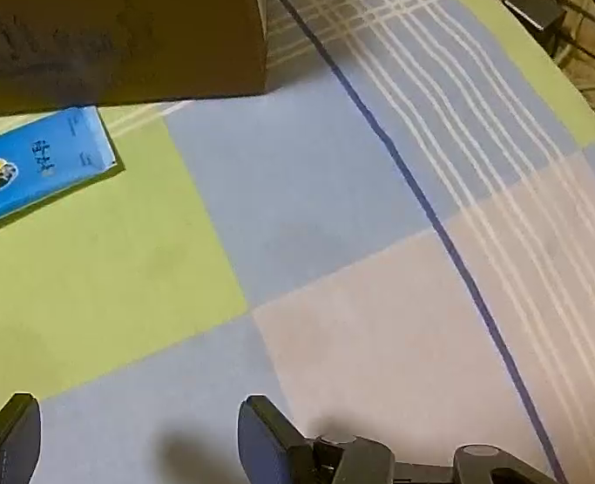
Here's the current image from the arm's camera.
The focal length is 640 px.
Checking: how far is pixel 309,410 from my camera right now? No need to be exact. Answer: 8 in
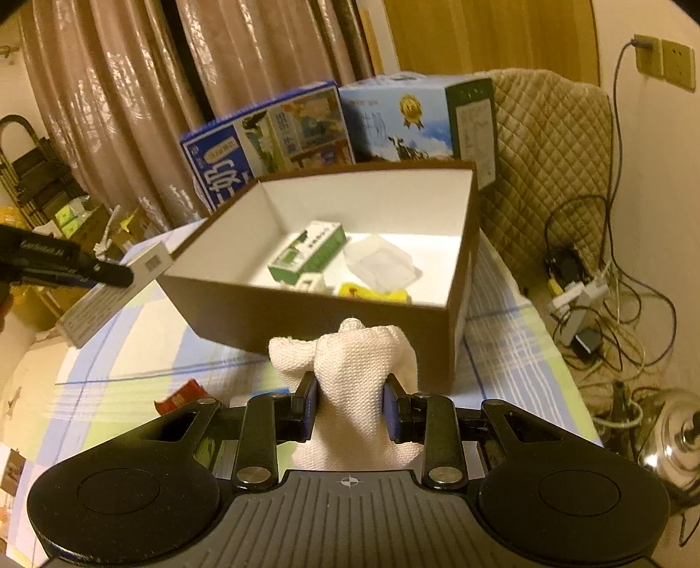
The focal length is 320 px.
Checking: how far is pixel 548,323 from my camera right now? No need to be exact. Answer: 26 in
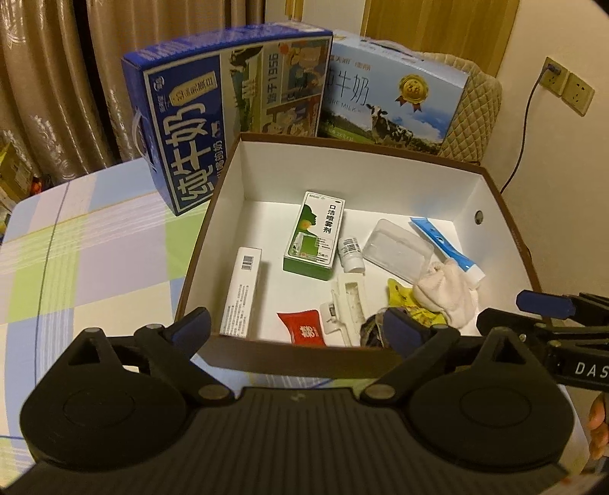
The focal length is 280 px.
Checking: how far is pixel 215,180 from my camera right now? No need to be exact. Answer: 15 in
